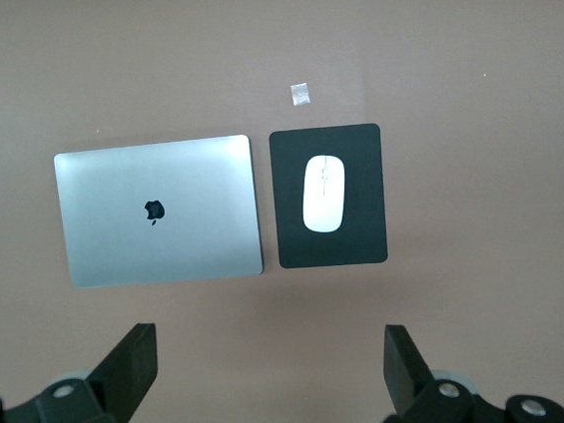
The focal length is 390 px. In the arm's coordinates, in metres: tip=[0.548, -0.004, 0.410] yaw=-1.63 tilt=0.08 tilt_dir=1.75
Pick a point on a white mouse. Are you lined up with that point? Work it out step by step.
White mouse: at (324, 181)
Going straight down, the gripper lands at: (309, 200)
Error right in the picture ≈ 0.022 m
Error up in the picture ≈ 0.029 m
Picture right, in the arm's axes = (cos(yaw), sin(yaw)) = (cos(-1.63), sin(-1.63)) = (-0.059, -0.998)
Picture up, in the arm's axes = (-sin(yaw), cos(yaw)) = (0.998, -0.059)
Move = error right × picture right + error up × picture up = 0.022 × (-0.059, -0.998) + 0.029 × (0.998, -0.059) = (0.028, -0.024) m
Goal = tip + move = (0.548, -0.004) + (0.028, -0.024) = (0.576, -0.028) m
Length of the move = √(0.028² + (-0.024)²) = 0.037 m
Lined up (within 0.02 m)? 0.037 ≥ 0.02, so no
